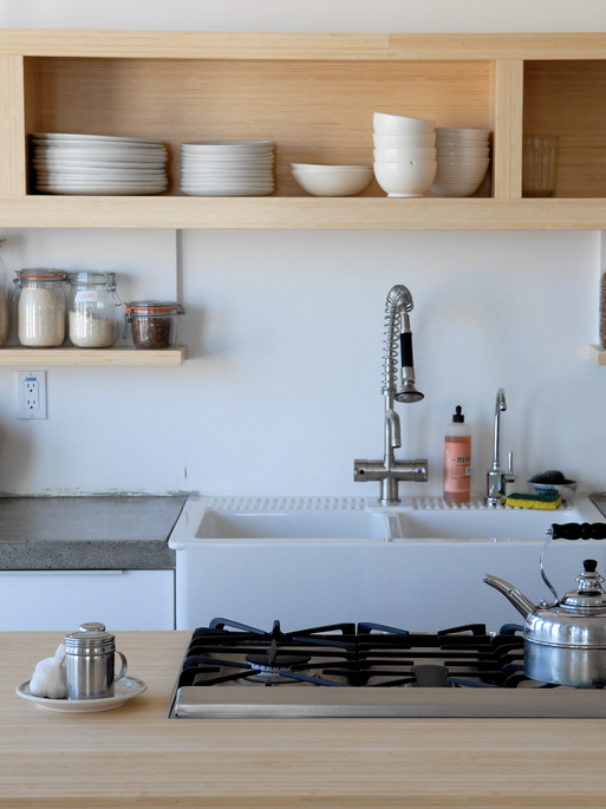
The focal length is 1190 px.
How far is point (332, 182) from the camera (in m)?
2.889
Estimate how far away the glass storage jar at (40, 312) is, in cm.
299.2
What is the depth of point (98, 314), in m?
3.031
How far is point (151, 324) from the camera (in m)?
2.980
